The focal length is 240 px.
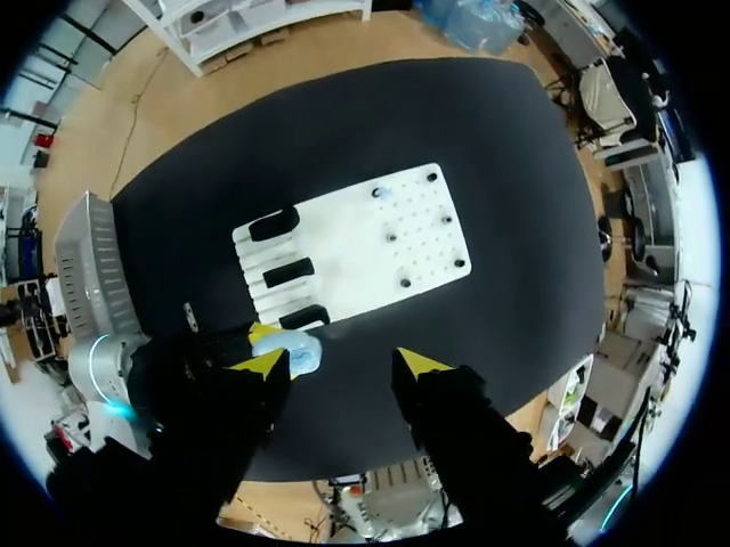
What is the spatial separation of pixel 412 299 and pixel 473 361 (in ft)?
0.503

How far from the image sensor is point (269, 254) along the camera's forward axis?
0.299 metres

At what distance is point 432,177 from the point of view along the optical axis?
28.3 cm

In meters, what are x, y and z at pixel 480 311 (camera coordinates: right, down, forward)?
(0.192, 0.068, 0.315)

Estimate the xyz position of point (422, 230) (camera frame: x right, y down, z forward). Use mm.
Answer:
(93, -45, 299)

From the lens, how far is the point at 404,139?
297 millimetres

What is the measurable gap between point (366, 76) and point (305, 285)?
12.88 inches

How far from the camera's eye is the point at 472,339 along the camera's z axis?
31.8cm

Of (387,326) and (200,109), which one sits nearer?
(387,326)

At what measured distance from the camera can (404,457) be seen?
1.094 feet

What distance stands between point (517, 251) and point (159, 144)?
5.678ft

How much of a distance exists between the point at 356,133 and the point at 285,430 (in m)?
0.472

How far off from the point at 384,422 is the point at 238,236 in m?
0.356

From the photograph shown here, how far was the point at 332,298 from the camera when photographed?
0.305 meters

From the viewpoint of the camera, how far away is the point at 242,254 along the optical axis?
29.8 centimetres

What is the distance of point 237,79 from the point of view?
968mm

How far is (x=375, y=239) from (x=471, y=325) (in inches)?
7.49

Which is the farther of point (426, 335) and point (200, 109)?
point (200, 109)

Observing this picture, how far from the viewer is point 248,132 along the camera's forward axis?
0.293m

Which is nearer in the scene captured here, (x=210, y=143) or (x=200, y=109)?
(x=210, y=143)

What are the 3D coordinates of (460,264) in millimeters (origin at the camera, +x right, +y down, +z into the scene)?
(144, -1, 293)
